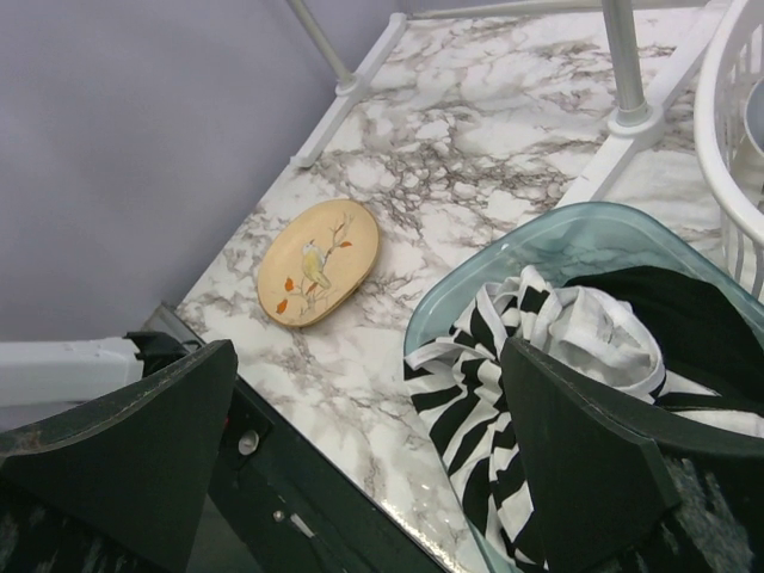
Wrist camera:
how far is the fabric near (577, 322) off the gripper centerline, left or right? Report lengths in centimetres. right by 13.1 cm
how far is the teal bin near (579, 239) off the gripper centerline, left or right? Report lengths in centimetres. right by 18.3 cm
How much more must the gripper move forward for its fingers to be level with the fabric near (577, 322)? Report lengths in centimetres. about 9.6 cm
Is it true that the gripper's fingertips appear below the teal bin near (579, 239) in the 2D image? yes
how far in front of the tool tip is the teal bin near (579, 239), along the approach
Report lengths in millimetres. about 223 mm
